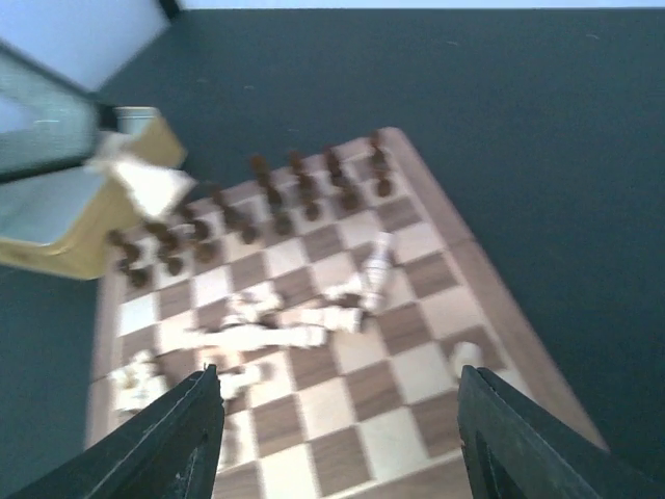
Robot, how far up or down in your own frame do you need to shift to line up with the board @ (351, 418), in cm? Reply in plain English.
Offset is 11.8 centimetres down.
The gripper needs to line up with the board; what side-to-side move does that take, in cm? Reply in plain English.
Close to 0.9 centimetres to the right.
